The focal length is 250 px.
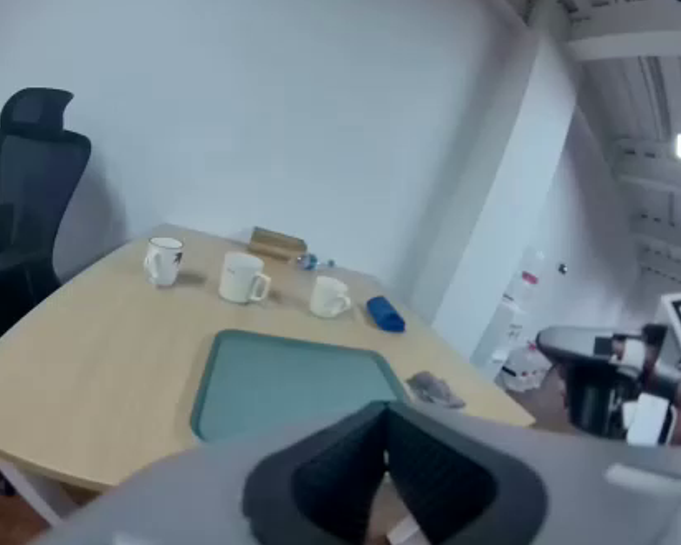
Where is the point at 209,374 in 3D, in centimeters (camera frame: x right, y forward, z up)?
(-19.8, 33.8, -14.9)

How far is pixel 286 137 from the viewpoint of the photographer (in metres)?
0.988

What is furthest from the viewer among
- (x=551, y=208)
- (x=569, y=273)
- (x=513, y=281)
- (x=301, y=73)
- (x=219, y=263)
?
(x=569, y=273)

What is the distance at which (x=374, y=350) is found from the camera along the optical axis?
54.5 centimetres

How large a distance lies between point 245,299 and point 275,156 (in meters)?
0.706

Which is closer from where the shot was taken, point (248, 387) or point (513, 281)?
point (248, 387)

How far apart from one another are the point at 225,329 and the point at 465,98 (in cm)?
155.6

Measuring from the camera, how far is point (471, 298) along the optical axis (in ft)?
4.115

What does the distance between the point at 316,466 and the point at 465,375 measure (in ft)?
2.131

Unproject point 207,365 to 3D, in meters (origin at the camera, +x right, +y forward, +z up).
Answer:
(-0.208, 0.353, -0.142)

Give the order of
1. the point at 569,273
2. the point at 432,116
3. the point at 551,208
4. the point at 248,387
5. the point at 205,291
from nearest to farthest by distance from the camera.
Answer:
1. the point at 248,387
2. the point at 205,291
3. the point at 432,116
4. the point at 551,208
5. the point at 569,273

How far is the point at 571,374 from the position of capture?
0.163 m

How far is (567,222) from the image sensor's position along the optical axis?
1.872 m

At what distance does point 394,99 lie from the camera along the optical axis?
1.043m

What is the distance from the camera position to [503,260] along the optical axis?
1.239 m

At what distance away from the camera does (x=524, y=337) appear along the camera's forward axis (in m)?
2.126

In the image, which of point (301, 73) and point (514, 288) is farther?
point (514, 288)

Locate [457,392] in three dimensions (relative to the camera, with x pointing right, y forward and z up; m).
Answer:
(0.258, 0.487, -0.271)

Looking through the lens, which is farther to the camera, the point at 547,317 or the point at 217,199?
the point at 547,317

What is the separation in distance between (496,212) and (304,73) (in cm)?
112.6

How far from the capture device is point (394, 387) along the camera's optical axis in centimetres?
44.4

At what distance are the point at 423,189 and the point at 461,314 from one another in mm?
722

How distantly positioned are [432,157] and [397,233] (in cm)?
45.0
